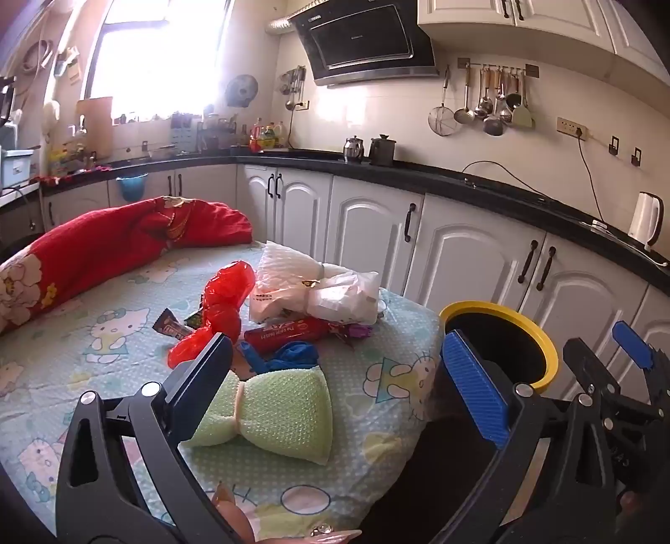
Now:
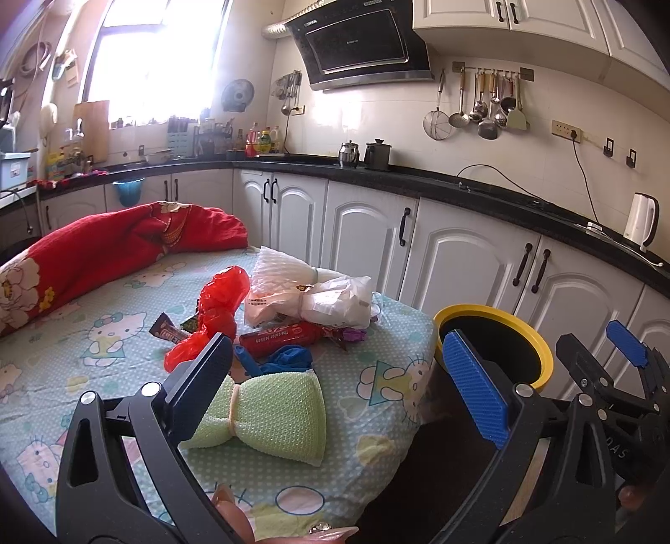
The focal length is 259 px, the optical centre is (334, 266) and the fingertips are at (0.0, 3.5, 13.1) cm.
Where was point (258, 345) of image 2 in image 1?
[263, 341]
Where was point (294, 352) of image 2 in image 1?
[299, 348]
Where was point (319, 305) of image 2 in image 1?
[326, 301]
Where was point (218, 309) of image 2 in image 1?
[223, 305]
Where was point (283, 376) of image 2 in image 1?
[289, 373]
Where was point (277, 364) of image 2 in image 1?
[283, 361]
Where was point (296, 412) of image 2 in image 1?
[302, 410]
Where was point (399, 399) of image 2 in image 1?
[405, 396]
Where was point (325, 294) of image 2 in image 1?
[332, 289]
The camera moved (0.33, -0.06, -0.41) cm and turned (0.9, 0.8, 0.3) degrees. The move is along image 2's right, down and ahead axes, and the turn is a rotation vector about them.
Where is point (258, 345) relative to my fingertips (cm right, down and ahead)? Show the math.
In image 1: (263, 341)
Lens distortion: small
With the camera's turn undone = (263, 341) rotated by (-0.9, -0.8, -0.3) degrees = (259, 346)
Disparity in x = 259 - 258 = 1 px, too small to triangulate
Estimated depth ≈ 25.9 cm
Right of the camera ≈ -8.2 cm
Down from the camera ≈ 8.4 cm
From the fingertips = (right, down, depth) - fingertips = (-8.2, 8.4, 25.9) - (0.0, 3.5, 13.1) = (-8.2, 4.9, 12.8) cm
If I closed now, would that point be between the fingertips? no
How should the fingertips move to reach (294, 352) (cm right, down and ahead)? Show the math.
In image 1: (299, 348)
Lens distortion: small
With the camera's turn undone = (299, 348) rotated by (-0.9, -0.8, -0.3) degrees = (296, 353)
Disparity in x = 296 - 294 = 2 px, too small to triangulate
Estimated depth ≈ 25.5 cm
Right of the camera ≈ -4.2 cm
Down from the camera ≈ 8.8 cm
From the fingertips = (right, down, depth) - fingertips = (-4.2, 8.8, 25.5) - (0.0, 3.5, 13.1) = (-4.2, 5.3, 12.4) cm
If I closed now, would that point be between the fingertips? no
